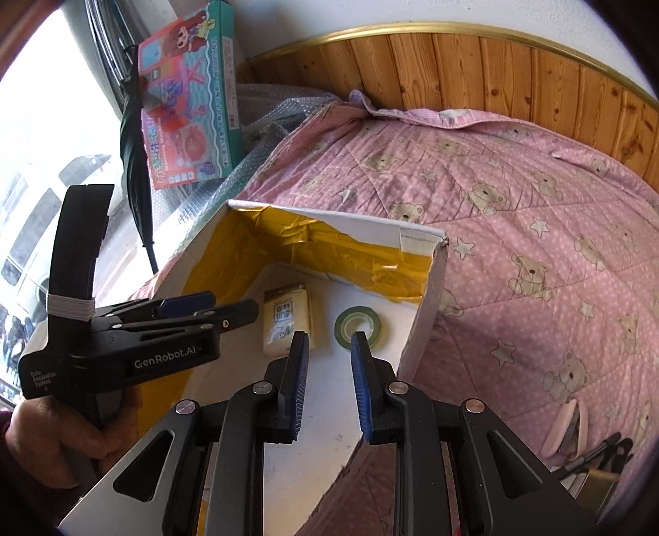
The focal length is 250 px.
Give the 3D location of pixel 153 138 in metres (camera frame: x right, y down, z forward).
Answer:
(-0.473, -0.368, 0.499)

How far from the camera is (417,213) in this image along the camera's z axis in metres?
0.32

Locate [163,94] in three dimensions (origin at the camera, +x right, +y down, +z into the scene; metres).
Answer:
(-0.417, -0.457, 0.427)

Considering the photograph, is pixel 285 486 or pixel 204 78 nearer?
pixel 285 486

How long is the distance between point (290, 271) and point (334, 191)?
14.2 centimetres

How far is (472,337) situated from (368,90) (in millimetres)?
549

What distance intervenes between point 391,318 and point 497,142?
38.1cm

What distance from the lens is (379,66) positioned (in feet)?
1.30

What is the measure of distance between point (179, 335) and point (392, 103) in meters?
0.59

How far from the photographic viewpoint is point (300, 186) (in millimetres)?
425

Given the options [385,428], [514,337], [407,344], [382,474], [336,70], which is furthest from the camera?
[336,70]

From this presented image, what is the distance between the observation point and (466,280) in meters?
0.25

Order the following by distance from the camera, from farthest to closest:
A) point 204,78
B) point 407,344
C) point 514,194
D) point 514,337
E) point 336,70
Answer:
point 336,70, point 204,78, point 514,194, point 514,337, point 407,344

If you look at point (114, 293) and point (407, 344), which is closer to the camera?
point (407, 344)

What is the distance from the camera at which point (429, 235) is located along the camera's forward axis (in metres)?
0.16

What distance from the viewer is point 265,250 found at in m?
0.31

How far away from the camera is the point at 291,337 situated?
0.827 feet

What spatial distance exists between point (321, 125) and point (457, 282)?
394mm

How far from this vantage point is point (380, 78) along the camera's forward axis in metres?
0.42

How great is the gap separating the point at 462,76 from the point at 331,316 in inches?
18.91

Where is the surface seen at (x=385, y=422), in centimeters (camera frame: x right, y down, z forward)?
(1.8, 4.6, 6.7)

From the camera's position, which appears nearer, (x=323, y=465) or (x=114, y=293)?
(x=323, y=465)

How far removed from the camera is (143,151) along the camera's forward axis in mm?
427
